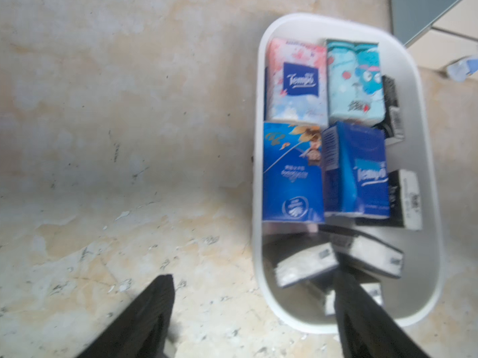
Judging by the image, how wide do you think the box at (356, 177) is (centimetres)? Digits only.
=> 5.6
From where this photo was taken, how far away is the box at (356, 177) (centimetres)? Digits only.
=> 18.2
